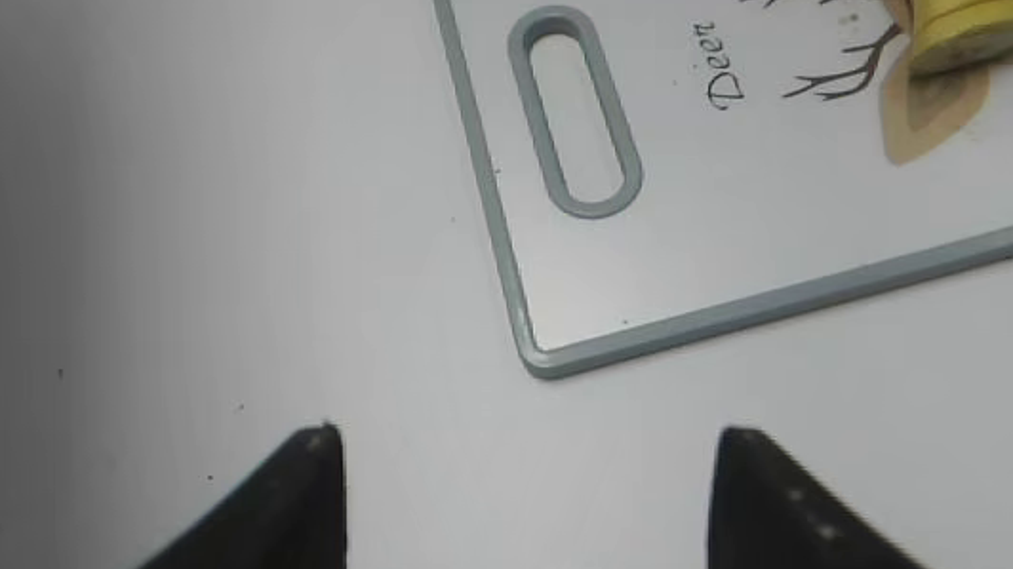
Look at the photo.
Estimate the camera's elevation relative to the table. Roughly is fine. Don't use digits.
thirteen inches

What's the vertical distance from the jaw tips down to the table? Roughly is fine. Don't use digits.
nine inches

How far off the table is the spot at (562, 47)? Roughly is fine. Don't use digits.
zero inches

